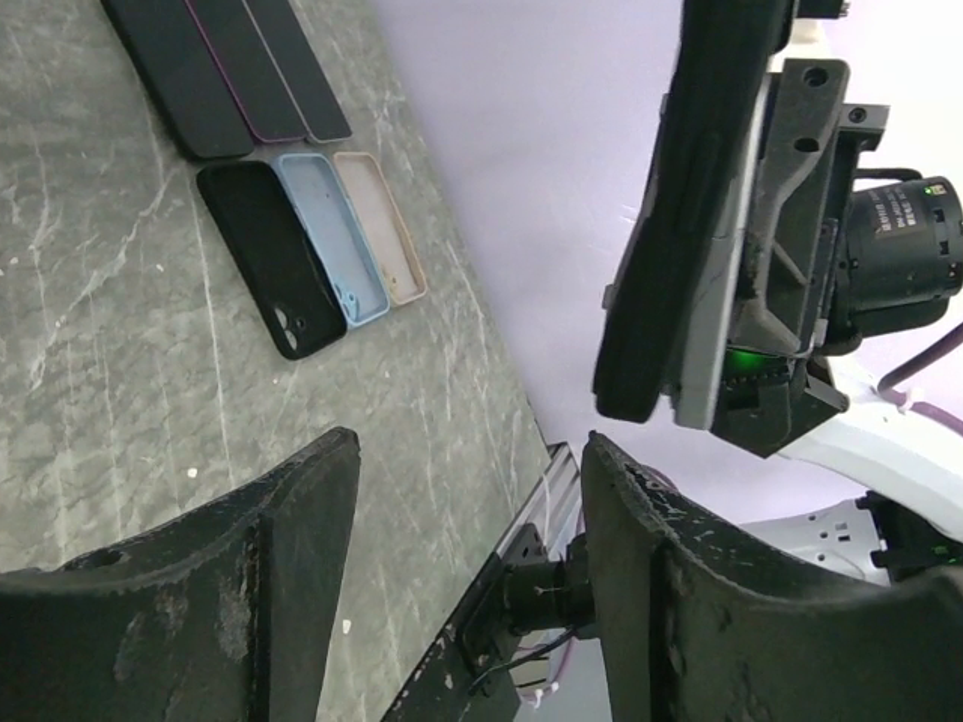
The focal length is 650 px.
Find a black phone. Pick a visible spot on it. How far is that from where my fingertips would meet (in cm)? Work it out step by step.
Where the fingertips would meet: pixel (469, 441), depth: about 14.9 cm
Black phone: pixel (243, 194), depth: about 47.9 cm
Forward = object depth - fingertip depth = 47.9 - 14.9 = 33.0 cm
Right of the fingertips: about -18.2 cm
Down from the fingertips: about -14.4 cm
Total distance = sqrt(forward^2 + right^2 + down^2) = sqrt(33.0^2 + (-18.2)^2 + (-14.4)^2) = 40.3 cm
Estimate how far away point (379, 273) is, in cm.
60.2
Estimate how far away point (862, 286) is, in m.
0.290
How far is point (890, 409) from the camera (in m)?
0.383
